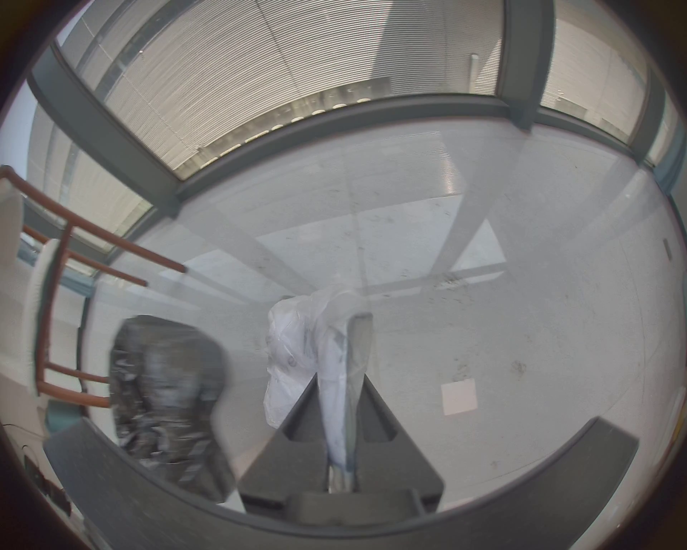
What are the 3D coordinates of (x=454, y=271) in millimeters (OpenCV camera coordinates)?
(195, -9, 297)

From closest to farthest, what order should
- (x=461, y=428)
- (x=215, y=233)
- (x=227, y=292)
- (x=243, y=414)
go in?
1. (x=461, y=428)
2. (x=243, y=414)
3. (x=227, y=292)
4. (x=215, y=233)

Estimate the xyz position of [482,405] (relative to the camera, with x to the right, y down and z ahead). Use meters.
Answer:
(0.222, 0.206, 0.216)

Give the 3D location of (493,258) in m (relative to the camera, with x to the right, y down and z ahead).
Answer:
(0.275, -0.033, 0.282)

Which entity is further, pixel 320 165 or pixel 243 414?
pixel 320 165

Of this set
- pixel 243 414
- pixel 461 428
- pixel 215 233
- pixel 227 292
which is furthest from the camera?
pixel 215 233

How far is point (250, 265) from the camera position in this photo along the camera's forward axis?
42.3 centimetres

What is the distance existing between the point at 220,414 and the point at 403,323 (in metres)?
0.45

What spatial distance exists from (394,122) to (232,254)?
2.071 feet

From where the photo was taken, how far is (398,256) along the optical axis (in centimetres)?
33.5

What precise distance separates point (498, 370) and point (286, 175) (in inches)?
26.96

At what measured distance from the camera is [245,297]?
0.40 m

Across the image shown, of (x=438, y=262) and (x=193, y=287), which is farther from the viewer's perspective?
(x=193, y=287)

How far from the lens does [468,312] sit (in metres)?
0.27

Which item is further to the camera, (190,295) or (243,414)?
(190,295)

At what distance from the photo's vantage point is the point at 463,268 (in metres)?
0.29

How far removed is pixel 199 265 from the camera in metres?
0.48

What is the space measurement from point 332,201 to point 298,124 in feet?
1.21

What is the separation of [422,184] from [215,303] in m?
0.58

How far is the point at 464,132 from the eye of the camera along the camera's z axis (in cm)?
39.2

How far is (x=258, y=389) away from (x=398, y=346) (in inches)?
11.33

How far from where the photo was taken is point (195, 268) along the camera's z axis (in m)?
0.49

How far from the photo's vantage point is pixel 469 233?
309 millimetres
